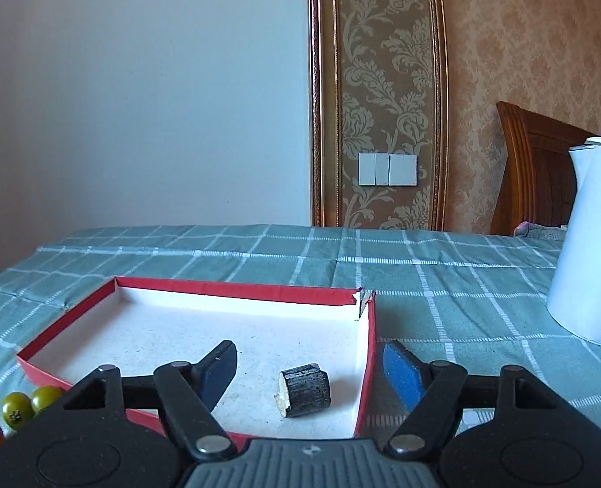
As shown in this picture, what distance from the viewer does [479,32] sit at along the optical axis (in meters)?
0.822

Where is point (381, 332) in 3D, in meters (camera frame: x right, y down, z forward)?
(0.083, 0.090, 0.322)

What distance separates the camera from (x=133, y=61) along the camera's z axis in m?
0.776

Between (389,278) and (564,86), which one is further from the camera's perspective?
(564,86)

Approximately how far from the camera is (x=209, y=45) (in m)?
0.778

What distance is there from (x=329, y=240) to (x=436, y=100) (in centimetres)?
58.1

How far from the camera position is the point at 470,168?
37.81 inches

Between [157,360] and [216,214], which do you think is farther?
[216,214]

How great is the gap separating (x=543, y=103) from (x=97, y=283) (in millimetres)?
1449

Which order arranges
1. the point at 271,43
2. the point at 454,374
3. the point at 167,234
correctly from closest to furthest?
the point at 454,374
the point at 167,234
the point at 271,43

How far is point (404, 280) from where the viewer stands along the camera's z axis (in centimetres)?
43.8

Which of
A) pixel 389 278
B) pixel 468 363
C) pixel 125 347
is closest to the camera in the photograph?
pixel 468 363

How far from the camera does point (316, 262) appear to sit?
0.500 m

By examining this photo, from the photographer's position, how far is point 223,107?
0.835m

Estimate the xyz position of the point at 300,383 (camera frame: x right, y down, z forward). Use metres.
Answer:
(0.000, 0.094, 0.211)

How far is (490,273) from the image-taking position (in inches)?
17.56

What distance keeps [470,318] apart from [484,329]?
26 millimetres

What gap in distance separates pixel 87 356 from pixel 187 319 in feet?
0.398

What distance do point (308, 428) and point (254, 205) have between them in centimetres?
76.1

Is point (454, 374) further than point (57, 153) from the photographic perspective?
No

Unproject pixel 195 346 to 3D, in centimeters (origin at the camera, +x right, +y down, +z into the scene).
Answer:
(-10.3, 9.9, 30.1)

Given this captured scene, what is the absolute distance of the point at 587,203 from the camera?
26.8 cm

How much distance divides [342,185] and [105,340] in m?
0.708
